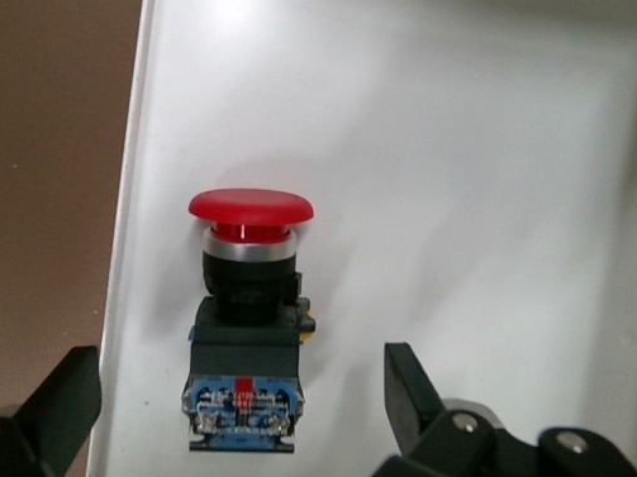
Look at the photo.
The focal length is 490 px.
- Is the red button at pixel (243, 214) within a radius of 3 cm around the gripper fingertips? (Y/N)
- N
